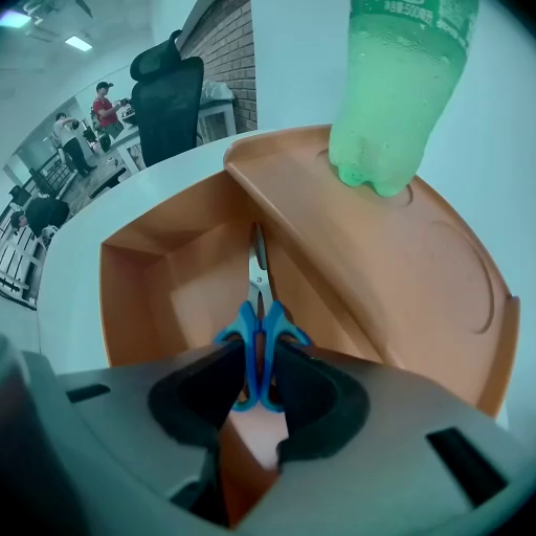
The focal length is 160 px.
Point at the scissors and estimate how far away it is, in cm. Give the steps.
Position in the image: (247, 325)
Opposite edges: (237, 314), (307, 337)
Apparent size = sqrt((307 - 237)^2 + (337 - 314)^2) = 74 px
Actual size ≈ 5.5 cm
Distance from the camera = focal length * actual size / apparent size = 160 * 5.5 / 74 = 11.9 cm
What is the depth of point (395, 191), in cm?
7.7
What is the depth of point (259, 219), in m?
0.15
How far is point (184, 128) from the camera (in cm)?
47.7
